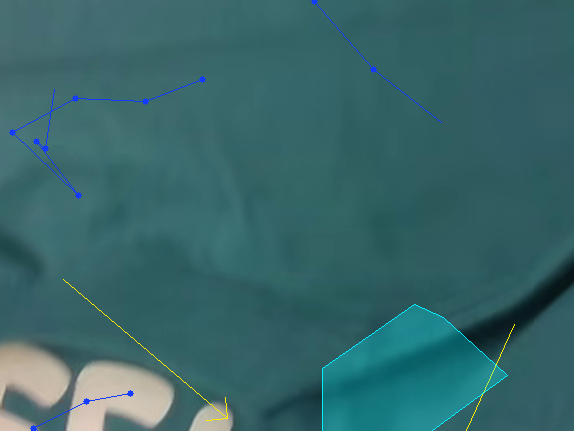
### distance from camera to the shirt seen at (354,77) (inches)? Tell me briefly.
The camera is 11.7 in from the shirt seen at (354,77).

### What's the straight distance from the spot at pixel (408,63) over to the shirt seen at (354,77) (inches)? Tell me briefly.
Somewhere around 0.6 in.

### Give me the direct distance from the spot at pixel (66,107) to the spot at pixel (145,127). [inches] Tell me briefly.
Approximately 1.3 in.

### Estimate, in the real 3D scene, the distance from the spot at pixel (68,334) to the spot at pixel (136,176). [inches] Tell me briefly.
Straight line: 2.0 in.

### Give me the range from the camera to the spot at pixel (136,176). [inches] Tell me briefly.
The depth is 12.9 in.

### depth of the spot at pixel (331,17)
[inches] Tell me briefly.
Its depth is about 12.1 in.

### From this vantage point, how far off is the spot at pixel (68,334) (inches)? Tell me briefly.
I'd say 12.7 in.

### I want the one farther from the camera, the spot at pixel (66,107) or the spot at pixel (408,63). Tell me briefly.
The more distant is the spot at pixel (66,107).

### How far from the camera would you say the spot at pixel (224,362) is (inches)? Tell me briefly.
Depth: 11.4 in.

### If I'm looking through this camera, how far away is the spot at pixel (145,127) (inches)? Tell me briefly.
Its depth is about 13.0 in.

